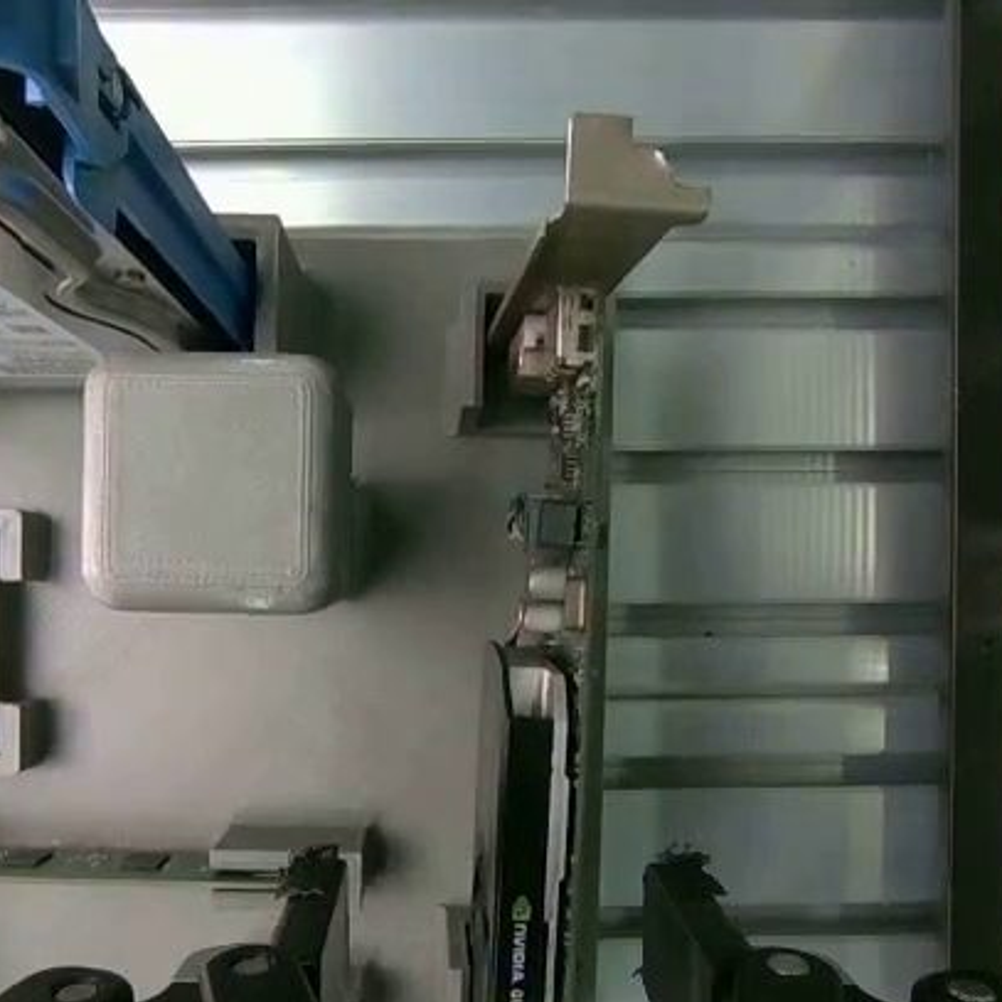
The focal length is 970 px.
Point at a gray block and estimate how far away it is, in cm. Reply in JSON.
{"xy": [205, 481], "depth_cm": 10.5}
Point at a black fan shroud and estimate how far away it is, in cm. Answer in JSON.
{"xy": [520, 862], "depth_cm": 17.2}
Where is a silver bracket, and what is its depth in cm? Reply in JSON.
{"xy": [606, 208], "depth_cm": 12.6}
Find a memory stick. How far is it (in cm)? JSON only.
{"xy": [30, 857], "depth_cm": 23.7}
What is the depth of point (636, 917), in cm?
25.4
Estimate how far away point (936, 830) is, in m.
0.25
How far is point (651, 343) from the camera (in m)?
0.25
